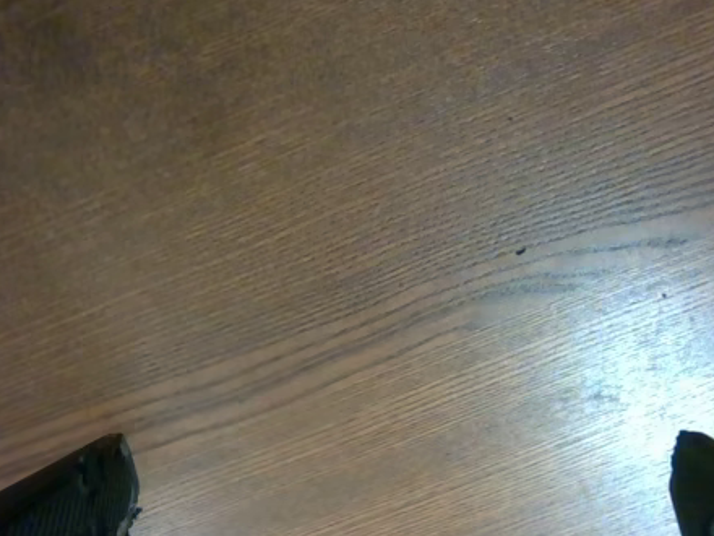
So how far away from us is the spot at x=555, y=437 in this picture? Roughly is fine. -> Somewhere near 24 cm.
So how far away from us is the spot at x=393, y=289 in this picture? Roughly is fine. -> Somewhere near 21 cm.
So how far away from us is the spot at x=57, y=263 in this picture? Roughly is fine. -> Somewhere near 21 cm.
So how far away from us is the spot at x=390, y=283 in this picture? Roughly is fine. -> Somewhere near 21 cm.
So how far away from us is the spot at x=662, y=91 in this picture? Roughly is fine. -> Somewhere near 20 cm.
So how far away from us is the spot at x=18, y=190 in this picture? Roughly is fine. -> Somewhere near 20 cm.
